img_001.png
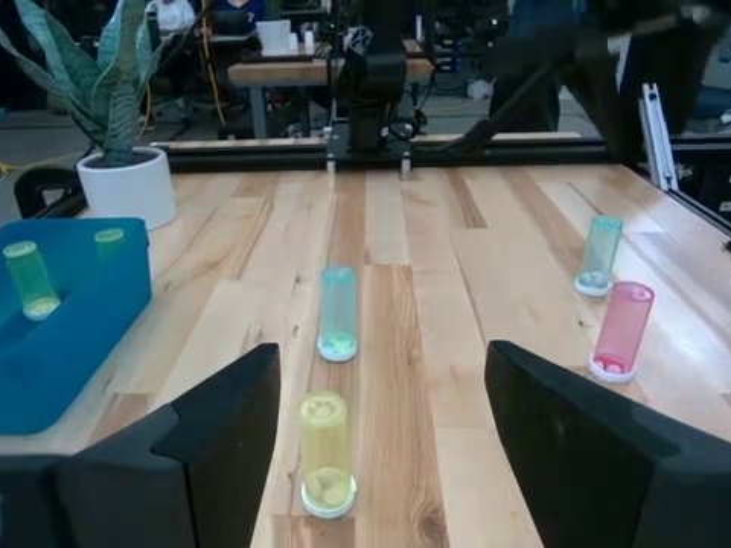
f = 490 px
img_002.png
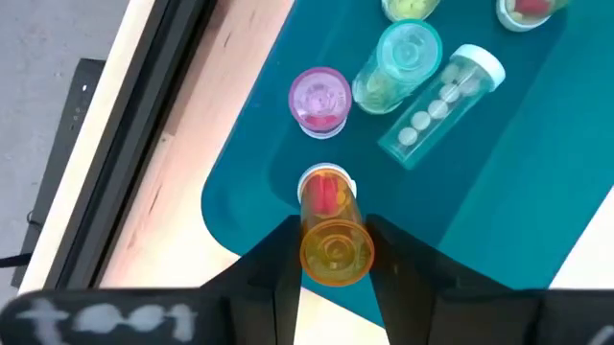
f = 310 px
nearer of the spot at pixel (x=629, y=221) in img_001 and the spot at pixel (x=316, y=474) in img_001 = the spot at pixel (x=316, y=474) in img_001
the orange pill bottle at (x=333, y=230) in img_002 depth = 3 inches
